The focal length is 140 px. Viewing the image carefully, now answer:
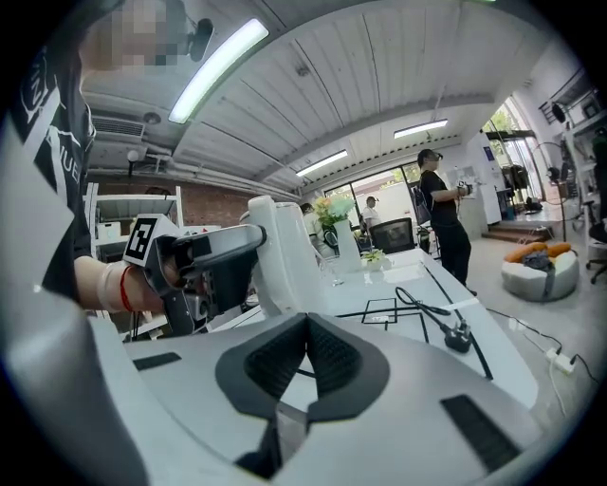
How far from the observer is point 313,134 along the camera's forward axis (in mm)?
2290

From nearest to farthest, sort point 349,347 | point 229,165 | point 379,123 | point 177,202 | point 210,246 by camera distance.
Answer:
point 349,347, point 210,246, point 177,202, point 379,123, point 229,165

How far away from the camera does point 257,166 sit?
2.900m

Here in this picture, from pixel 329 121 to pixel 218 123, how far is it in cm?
176.9

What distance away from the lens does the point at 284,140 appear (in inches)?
89.80

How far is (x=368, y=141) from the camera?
276.5cm

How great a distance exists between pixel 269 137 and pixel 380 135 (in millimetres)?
2397

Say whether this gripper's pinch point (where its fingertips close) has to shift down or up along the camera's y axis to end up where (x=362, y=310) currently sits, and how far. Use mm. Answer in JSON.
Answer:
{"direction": "down", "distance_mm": 100}

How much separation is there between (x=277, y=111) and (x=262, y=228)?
240.5 centimetres

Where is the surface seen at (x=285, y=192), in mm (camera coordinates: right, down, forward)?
(-585, -1431, 3882)

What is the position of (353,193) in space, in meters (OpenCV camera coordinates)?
(1.486, -1.556, 4.212)

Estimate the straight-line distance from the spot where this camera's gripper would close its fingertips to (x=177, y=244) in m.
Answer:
0.138

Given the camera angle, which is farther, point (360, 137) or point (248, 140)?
point (360, 137)

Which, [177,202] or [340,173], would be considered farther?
[340,173]

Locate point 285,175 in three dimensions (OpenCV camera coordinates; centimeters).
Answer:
(-55.9, -183.0, 362.3)

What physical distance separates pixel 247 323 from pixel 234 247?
347 millimetres

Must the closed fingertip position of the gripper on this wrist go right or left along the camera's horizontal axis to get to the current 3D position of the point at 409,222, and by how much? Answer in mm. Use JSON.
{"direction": "right", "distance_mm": 1154}

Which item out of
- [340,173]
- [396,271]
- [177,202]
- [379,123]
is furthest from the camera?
[340,173]

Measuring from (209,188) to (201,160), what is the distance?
539 millimetres

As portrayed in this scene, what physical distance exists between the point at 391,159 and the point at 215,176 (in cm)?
432.4

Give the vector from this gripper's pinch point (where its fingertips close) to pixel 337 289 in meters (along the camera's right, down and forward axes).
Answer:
(0.116, 0.107, 0.371)

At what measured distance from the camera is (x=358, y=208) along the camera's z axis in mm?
4205

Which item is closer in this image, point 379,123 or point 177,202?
point 177,202

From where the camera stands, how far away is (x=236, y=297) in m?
0.174

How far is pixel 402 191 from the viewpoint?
3530mm

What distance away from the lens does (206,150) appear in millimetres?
1874

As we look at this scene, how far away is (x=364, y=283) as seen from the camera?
0.451 m
